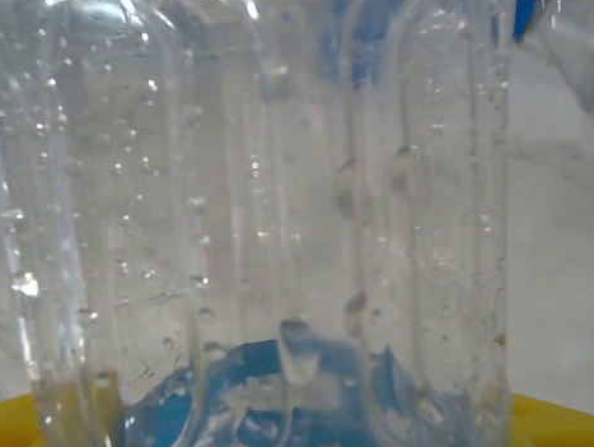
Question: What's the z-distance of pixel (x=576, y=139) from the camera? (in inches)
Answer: 6 inches

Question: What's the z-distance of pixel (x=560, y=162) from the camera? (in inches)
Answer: 6 inches

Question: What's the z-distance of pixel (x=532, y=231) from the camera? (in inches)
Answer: 7 inches

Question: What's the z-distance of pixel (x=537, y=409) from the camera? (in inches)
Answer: 3 inches

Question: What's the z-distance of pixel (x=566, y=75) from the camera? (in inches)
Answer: 6 inches

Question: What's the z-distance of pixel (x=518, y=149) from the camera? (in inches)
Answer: 6 inches

